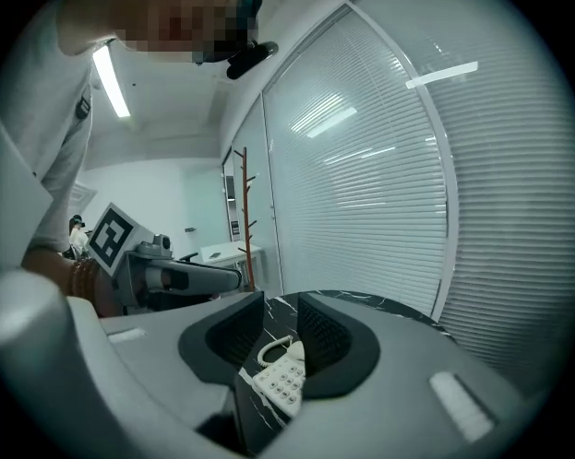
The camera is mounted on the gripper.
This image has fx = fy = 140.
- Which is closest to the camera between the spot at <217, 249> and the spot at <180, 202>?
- The spot at <217, 249>.
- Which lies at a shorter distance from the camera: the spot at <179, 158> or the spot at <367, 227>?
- The spot at <367, 227>.
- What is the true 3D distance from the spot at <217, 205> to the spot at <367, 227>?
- 10.5ft.
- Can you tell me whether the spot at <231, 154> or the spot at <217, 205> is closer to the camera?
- The spot at <231, 154>.
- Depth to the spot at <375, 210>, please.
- 1.9ft.
